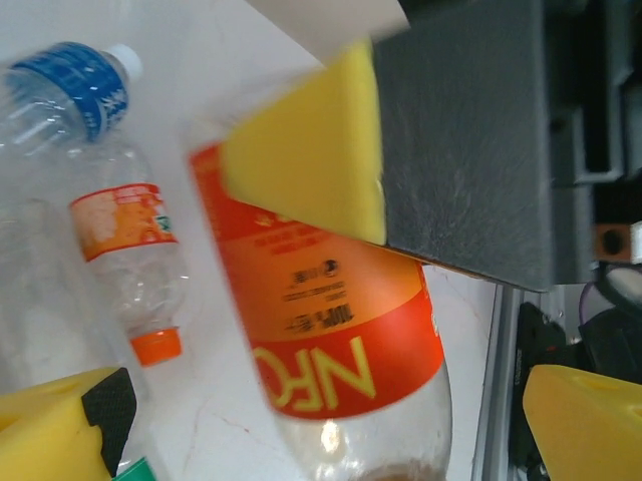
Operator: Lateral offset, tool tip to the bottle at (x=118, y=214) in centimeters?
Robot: Looks like 13cm left.
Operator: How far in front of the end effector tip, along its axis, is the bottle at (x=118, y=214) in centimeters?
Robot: 15cm more.
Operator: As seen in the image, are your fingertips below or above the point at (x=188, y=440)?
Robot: In the image, the fingertips are above the point at (x=188, y=440).
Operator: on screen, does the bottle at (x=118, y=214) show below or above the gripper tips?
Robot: The bottle at (x=118, y=214) appears above the gripper tips in the photo.
